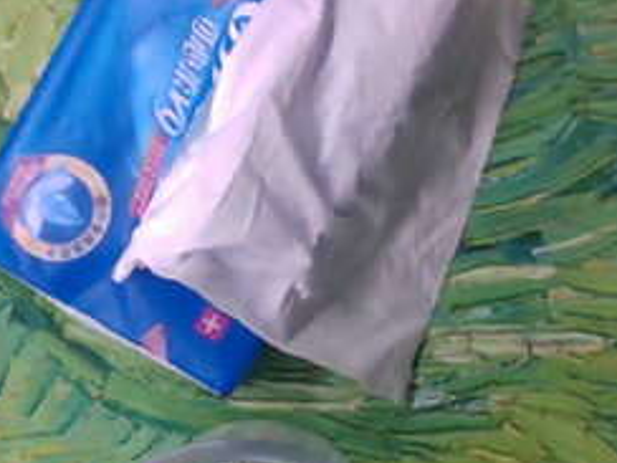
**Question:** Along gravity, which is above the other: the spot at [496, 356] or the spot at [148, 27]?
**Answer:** spot at [148, 27]

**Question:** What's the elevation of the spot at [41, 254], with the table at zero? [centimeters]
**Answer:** 4.3

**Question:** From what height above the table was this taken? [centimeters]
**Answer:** 37.2

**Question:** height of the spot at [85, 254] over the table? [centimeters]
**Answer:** 4.4

